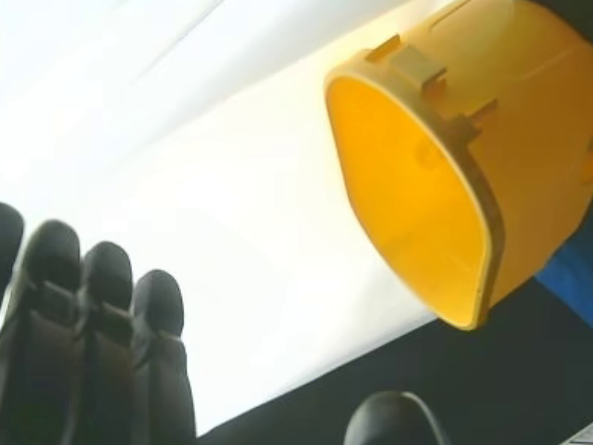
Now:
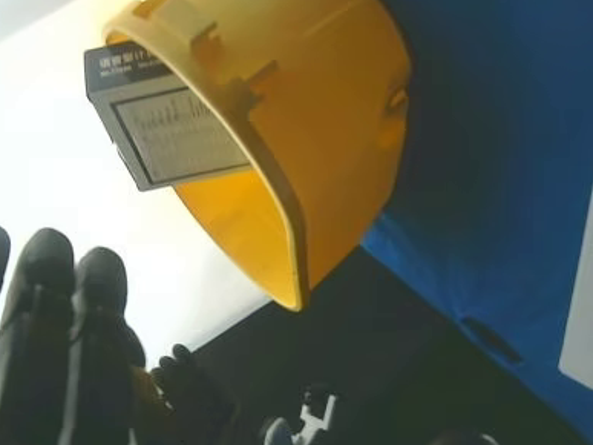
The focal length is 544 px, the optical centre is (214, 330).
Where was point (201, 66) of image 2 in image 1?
[429, 104]
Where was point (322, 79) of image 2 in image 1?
[533, 116]
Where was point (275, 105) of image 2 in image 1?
[490, 138]
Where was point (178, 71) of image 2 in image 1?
[406, 108]
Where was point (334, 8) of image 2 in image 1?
[549, 53]
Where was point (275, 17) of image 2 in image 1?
[494, 62]
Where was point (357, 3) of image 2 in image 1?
[571, 48]
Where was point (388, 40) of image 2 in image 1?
out of view
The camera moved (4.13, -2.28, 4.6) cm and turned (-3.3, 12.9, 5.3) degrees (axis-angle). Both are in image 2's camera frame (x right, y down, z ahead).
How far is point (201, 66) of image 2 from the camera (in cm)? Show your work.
Same point in image 1: (429, 104)
Lens distortion: too large to triangulate
Depth ≈ 22.4 cm
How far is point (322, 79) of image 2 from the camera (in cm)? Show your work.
Same point in image 1: (533, 116)
Lens distortion: too large to triangulate
Depth ≈ 24.8 cm
